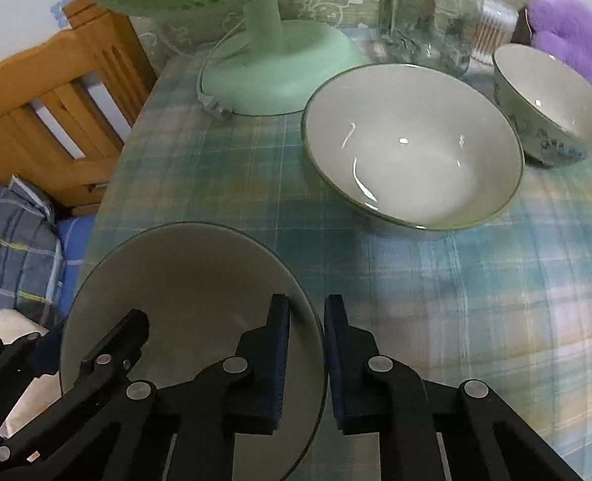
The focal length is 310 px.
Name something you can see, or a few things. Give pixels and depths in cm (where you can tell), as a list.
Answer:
- glass jar (434, 11)
- green fan (277, 72): 26.1 cm
- purple plush (580, 37)
- smaller patterned bowl (555, 107): 19.4 cm
- large white bowl (413, 148): 19.3 cm

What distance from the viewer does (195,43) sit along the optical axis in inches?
13.91

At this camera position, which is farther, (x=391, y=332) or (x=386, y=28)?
(x=386, y=28)

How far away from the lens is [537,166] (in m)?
0.207

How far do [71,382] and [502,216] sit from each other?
282 mm

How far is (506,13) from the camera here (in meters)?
0.215

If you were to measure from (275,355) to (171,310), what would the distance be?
8.6 centimetres

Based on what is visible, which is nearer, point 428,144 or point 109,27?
point 428,144

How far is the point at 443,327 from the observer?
0.544 ft

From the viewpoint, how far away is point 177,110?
0.928ft

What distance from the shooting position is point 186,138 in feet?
0.856

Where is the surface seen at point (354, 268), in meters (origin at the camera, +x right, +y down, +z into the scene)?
(0.036, 0.017, 0.190)

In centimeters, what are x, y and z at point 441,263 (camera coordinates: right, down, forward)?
(9.3, 1.6, 18.3)

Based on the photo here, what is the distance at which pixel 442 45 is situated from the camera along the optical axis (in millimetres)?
219

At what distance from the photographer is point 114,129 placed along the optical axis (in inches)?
19.13

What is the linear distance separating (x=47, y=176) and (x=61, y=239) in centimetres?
16.3

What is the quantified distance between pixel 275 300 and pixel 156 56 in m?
0.438

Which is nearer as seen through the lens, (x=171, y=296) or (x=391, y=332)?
(x=171, y=296)
